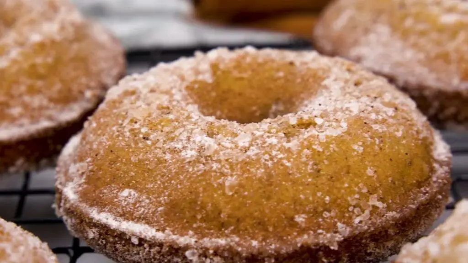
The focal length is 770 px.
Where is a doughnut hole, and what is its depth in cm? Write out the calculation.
Position in the image: (253, 88)
Endpoints: (189, 96), (322, 81)
Span in the image = √((322 - 189)² + (96 - 81)²) = 134 px
True span ≈ 3.0 cm
Depth = focal length × true span / span in the image = 770 × 3.0 / 134 = 17.2 cm
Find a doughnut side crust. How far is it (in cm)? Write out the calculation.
Position in the image: (232, 174)
Endpoints: (58, 168), (449, 157)
Span in the image = √((449 - 58)² + (168 - 157)²) = 391 px
True span ≈ 7.6 cm
Depth = focal length × true span / span in the image = 770 × 7.6 / 391 = 15.0 cm
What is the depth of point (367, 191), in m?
0.148
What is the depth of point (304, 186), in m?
0.146
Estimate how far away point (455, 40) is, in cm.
19.9
